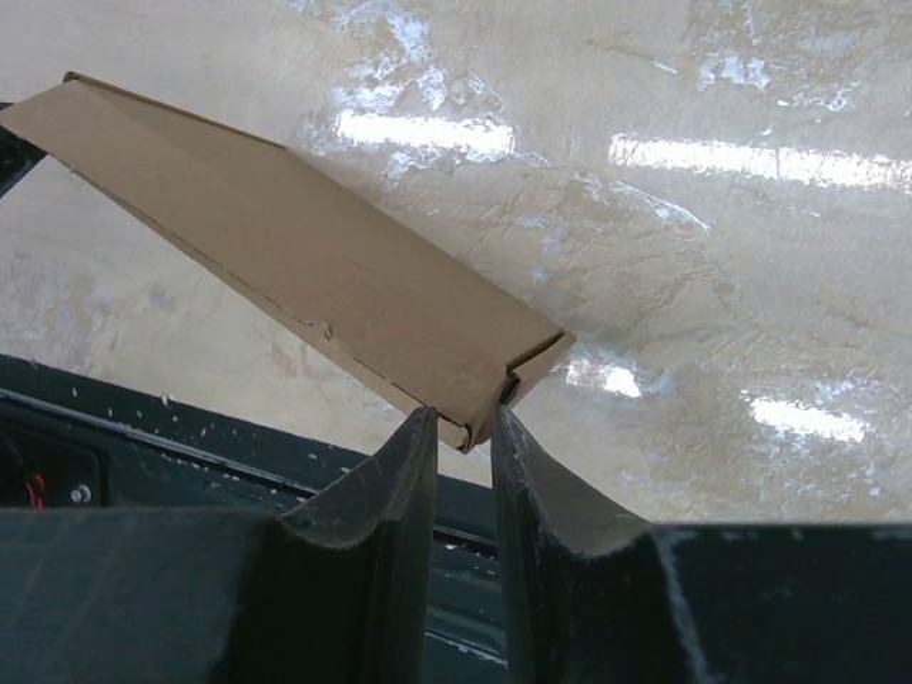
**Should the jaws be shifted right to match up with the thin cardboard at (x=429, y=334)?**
No

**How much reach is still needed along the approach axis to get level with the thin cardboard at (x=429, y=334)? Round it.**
About 0.04m

